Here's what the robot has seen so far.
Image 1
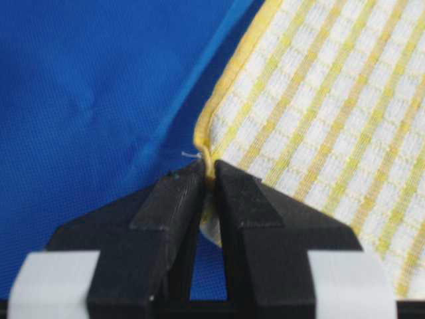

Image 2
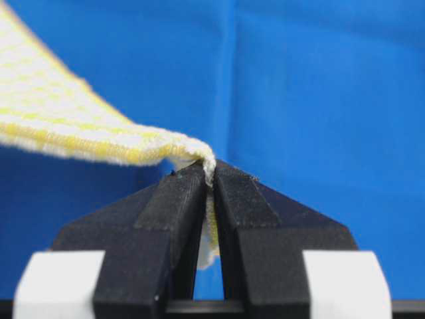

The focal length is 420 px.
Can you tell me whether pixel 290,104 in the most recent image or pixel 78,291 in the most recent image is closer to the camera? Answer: Pixel 78,291 in the most recent image
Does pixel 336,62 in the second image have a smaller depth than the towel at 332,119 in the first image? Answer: No
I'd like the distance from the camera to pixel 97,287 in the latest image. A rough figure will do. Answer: 7 centimeters
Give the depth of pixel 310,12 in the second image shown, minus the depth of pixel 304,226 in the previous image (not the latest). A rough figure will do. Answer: 26 centimeters
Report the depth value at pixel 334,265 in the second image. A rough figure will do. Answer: 8 centimeters
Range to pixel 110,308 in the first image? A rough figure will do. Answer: 7 centimeters
